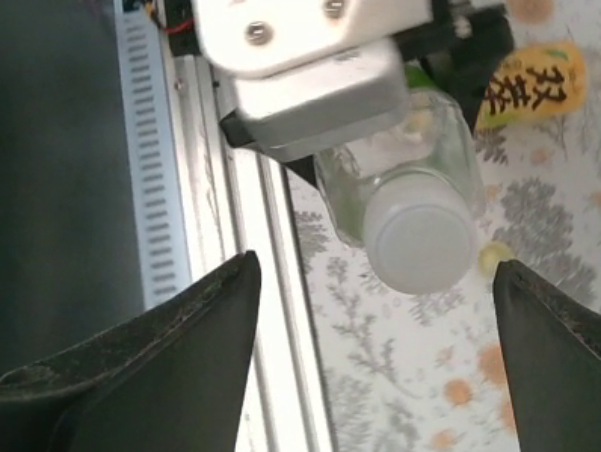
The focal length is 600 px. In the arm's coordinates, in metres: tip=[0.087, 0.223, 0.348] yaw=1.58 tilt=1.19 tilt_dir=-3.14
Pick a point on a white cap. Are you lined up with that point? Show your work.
White cap: pixel (419, 227)
Going straight down, the gripper lands at: (377, 283)
Offset right in the picture ≈ 0.011 m
Offset up in the picture ≈ 0.014 m
Picture right, in the arm's axes = (cos(yaw), sin(yaw)) = (cos(1.58), sin(1.58)) = (-0.009, 1.000)
Picture up, in the arm's axes = (-sin(yaw), cos(yaw)) = (-1.000, -0.009)
Move = offset right × picture right + offset up × picture up = 0.011 × (-0.009, 1.000) + 0.014 × (-1.000, -0.009) = (-0.014, 0.011) m
Target = tip + move = (0.087, 0.223) + (-0.014, 0.011) = (0.073, 0.234) m
Length of the move = √((-0.014)² + 0.011²) = 0.018 m
Lined up (within 0.02 m)? 0.018 < 0.02, so yes
